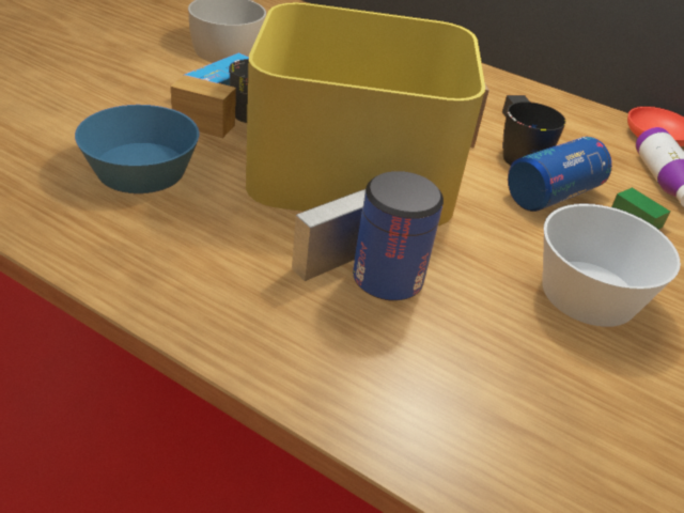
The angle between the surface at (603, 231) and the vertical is 14°.
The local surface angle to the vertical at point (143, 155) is 90°.
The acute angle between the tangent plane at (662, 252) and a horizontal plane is 76°.
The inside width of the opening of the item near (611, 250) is 12.8cm.
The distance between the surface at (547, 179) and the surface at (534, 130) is 9.6cm.
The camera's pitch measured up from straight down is 51°.
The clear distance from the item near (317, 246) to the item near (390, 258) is 0.4cm.
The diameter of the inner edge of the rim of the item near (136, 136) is 13.1cm.
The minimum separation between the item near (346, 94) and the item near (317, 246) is 4.2cm.
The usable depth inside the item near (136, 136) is 4.3cm.
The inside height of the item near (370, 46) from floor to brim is 15.6cm.
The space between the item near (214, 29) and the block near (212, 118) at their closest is 15.3cm.
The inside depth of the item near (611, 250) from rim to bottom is 6.4cm.
